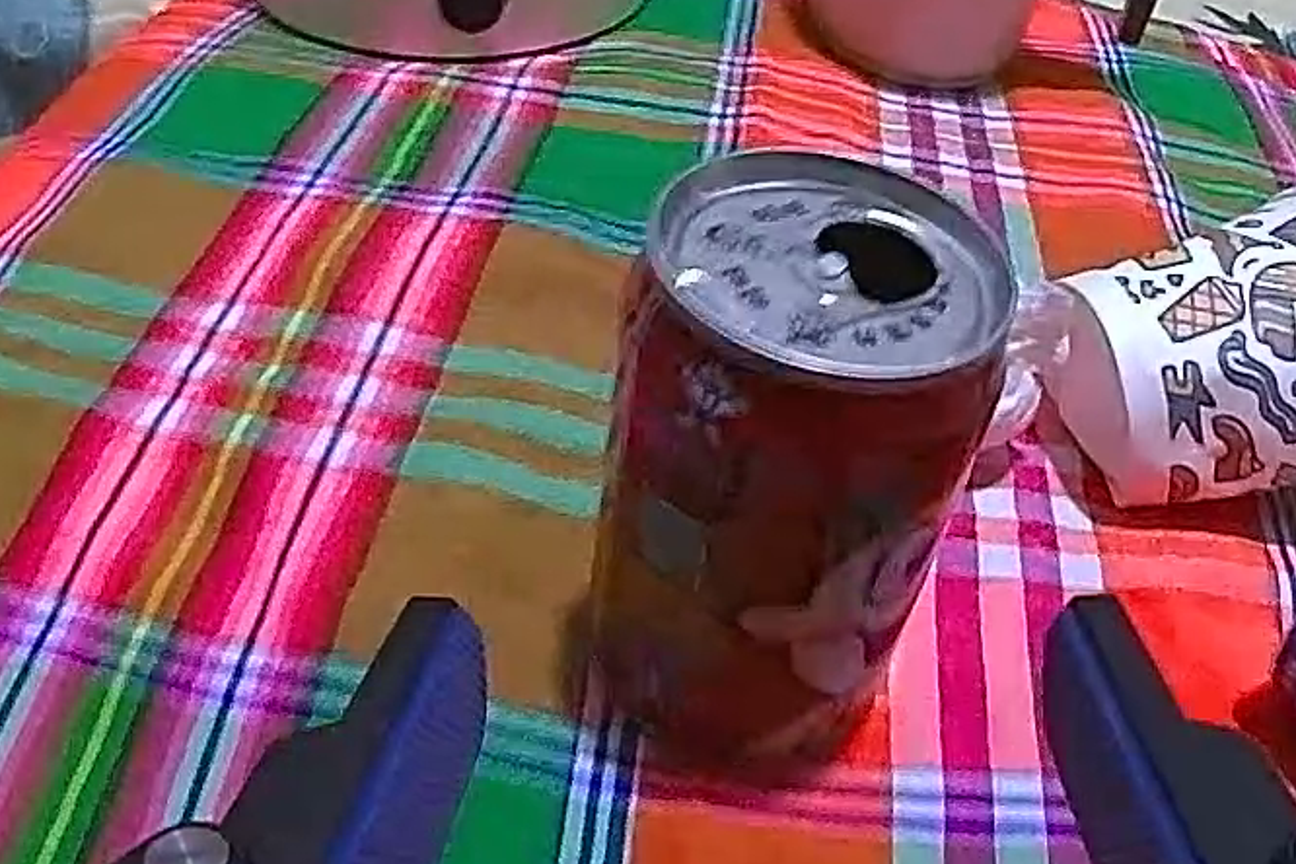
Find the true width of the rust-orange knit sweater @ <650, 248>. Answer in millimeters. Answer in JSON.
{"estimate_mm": null}

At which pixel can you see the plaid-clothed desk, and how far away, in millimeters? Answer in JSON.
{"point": [164, 421], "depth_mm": 213}

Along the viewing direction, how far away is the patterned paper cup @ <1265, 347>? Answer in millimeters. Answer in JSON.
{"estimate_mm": 227}

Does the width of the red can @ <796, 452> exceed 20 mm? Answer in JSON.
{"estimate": true}

